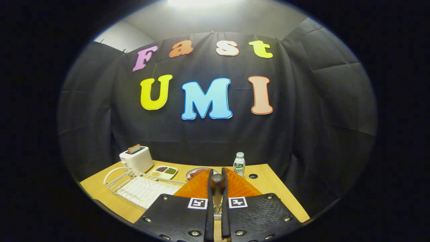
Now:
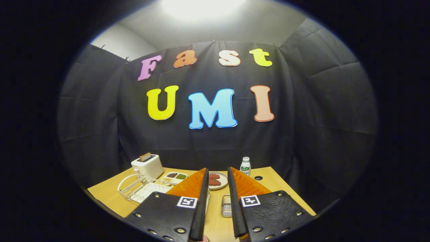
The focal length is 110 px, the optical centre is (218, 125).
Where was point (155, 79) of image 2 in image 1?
[149, 69]
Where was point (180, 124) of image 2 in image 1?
[172, 114]
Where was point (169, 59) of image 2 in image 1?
[165, 49]
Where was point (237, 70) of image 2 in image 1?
[235, 60]
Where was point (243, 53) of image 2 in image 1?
[242, 44]
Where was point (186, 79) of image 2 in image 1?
[180, 68]
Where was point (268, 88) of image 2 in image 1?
[267, 80]
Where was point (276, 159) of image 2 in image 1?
[274, 156]
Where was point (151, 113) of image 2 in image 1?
[143, 103]
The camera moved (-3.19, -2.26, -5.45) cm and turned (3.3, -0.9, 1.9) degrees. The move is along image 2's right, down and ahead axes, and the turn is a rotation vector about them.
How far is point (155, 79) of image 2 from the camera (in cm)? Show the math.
In image 1: (149, 69)
Lens distortion: too large to triangulate
Depth by eye ≈ 76.4 cm
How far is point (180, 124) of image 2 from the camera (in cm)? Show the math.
In image 1: (172, 114)
Lens distortion: small
Without the rotation = (172, 114) rotated by (-3.3, 0.9, -1.9) degrees = (174, 122)
Shift in x = 174 - 180 = -6 px, too small to triangulate
Depth by eye ≈ 77.7 cm
